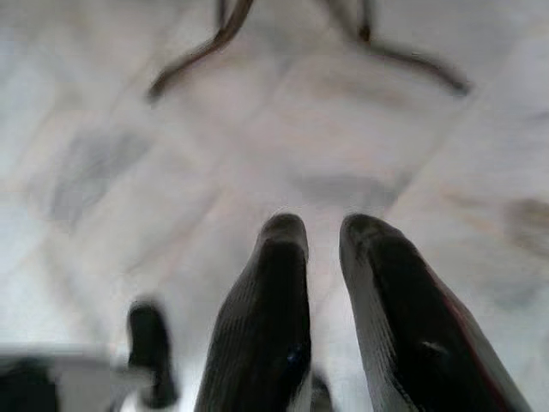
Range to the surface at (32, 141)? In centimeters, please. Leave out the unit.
79.0

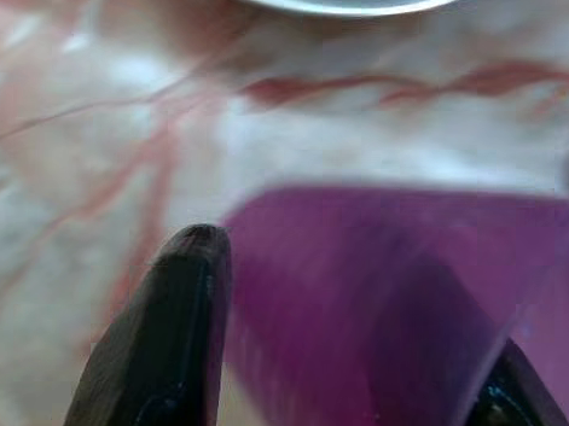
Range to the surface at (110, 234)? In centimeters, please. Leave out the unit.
19.4

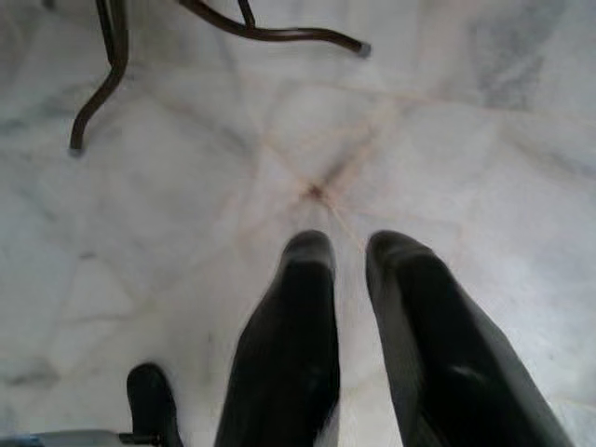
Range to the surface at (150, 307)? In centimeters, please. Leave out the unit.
69.9

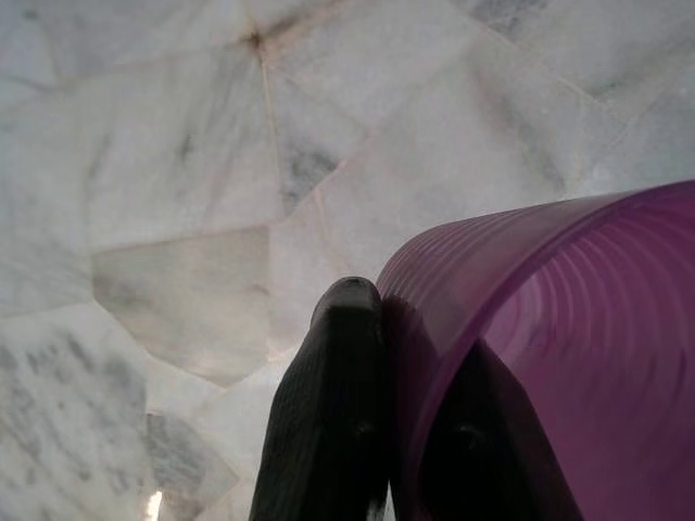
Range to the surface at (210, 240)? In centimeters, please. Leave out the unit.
77.1

